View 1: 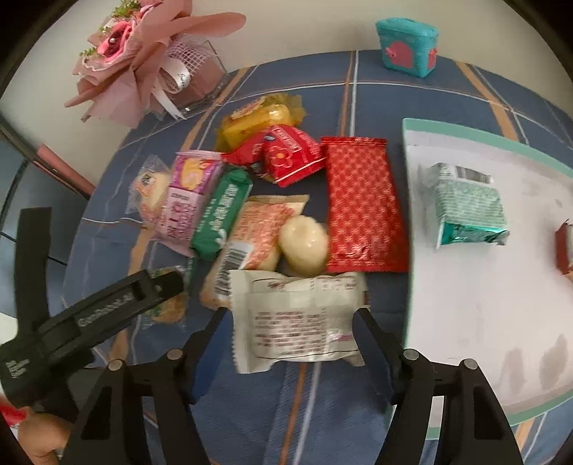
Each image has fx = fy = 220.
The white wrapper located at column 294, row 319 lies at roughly 4.5 in from the camera.
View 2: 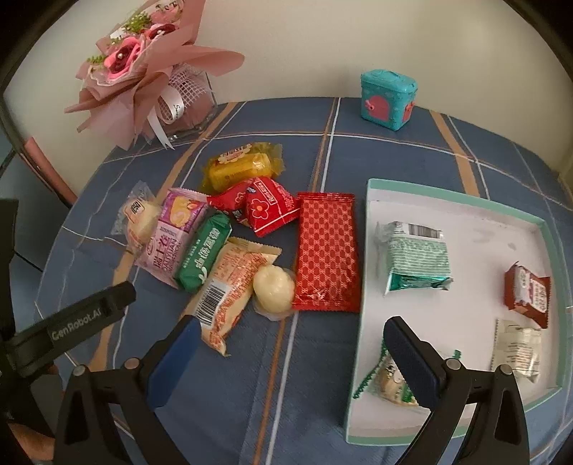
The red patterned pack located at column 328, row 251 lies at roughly 7.6 in from the camera.
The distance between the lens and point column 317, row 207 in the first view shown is 6.9 in.
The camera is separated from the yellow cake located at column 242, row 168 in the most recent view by 8.8 in.
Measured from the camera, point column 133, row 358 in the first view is 7.2 in away.
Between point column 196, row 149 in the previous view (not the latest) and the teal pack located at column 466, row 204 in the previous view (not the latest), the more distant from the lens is point column 196, row 149 in the previous view (not the latest).
